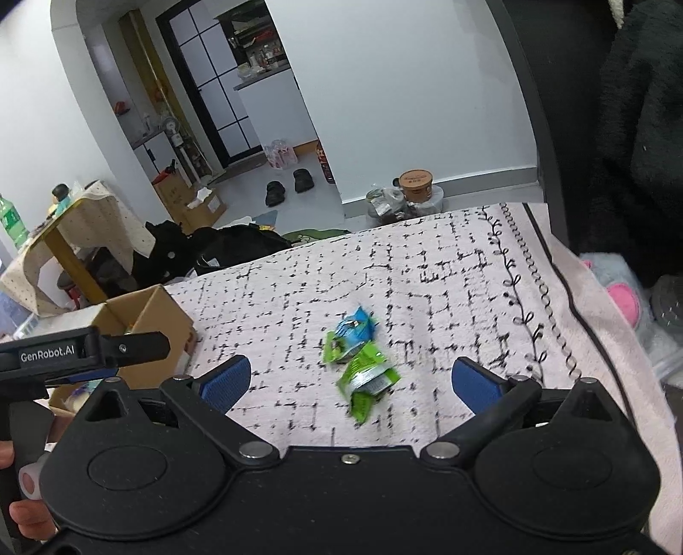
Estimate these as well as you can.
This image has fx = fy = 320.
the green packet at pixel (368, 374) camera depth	24.1 cm
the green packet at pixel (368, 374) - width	4.7 cm
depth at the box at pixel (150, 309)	33.6 cm
